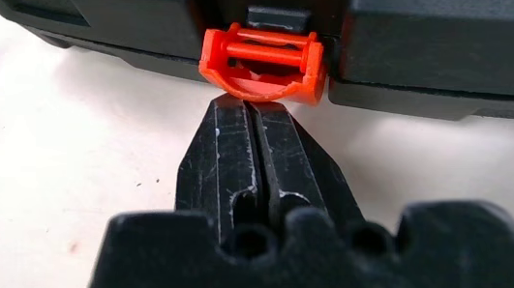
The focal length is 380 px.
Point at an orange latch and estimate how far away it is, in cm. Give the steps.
Position in the image: (264, 63)
Opposite edges: (258, 102), (267, 31)
Span in pixels = √((267 − 258)² + (102 − 31)²) = 72 px
Real span ≈ 1.8 cm
Depth = focal length × real span ÷ span in pixels = 380 × 1.8 ÷ 72 = 9.5 cm
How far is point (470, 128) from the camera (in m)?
0.107
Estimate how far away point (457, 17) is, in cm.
6.6
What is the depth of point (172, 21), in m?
0.095
